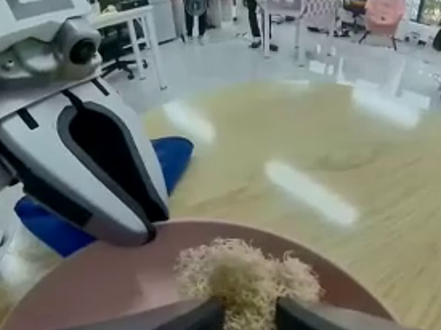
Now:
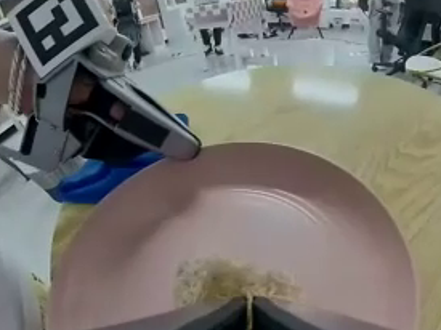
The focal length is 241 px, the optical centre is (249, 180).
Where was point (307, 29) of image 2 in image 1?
[381, 37]
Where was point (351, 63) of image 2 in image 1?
[420, 82]
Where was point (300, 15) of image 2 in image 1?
[377, 20]
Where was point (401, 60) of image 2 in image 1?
out of view
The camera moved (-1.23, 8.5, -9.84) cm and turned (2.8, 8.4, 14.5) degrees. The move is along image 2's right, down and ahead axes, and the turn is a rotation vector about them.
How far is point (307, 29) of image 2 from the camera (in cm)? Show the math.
Same point in image 1: (381, 37)
Lens distortion: too large to triangulate
Depth: about 429.6 cm
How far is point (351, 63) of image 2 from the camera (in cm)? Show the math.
Same point in image 1: (420, 82)
Lens distortion: too large to triangulate
Depth: about 278.5 cm
